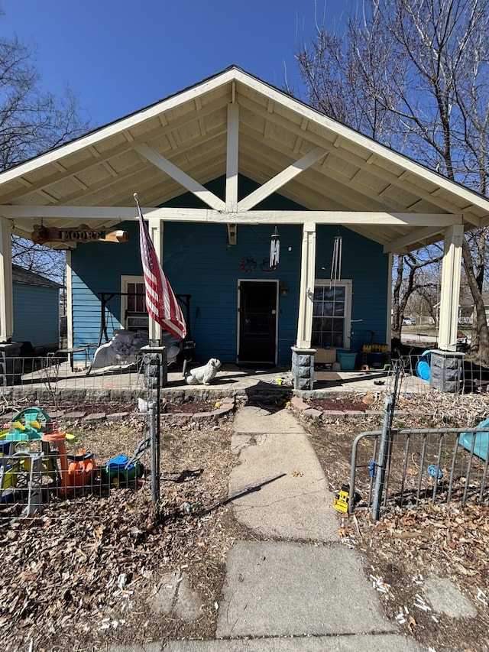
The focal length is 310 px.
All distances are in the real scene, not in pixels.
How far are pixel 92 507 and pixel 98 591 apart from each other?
877mm

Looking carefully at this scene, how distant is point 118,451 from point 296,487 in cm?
235

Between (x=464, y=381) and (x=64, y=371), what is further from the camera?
(x=64, y=371)

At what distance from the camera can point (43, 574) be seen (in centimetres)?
216

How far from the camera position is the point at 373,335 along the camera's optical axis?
8.45 meters

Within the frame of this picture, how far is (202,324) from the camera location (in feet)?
27.8

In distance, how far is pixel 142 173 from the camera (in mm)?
6711

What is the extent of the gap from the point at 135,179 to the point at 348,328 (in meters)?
6.38

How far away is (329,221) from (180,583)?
226 inches

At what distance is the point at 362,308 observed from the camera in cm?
850

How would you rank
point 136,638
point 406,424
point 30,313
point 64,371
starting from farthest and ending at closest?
point 30,313, point 64,371, point 406,424, point 136,638

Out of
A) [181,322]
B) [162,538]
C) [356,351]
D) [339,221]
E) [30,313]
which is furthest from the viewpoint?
[30,313]

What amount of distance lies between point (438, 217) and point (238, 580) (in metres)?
6.50

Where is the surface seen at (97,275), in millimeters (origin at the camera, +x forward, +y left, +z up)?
(8242, 3908, 1340)

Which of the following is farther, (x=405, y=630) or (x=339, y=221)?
(x=339, y=221)

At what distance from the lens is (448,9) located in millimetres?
9398

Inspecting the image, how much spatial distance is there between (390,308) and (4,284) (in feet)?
29.4

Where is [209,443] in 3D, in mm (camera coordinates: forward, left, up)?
(4395, 492, -1667)

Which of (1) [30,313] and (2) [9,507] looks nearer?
(2) [9,507]

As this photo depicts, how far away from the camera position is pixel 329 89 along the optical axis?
12.7 metres

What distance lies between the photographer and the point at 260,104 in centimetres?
543

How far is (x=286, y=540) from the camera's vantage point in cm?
260

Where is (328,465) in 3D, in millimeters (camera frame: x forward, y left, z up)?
(3809, -1027, -1717)
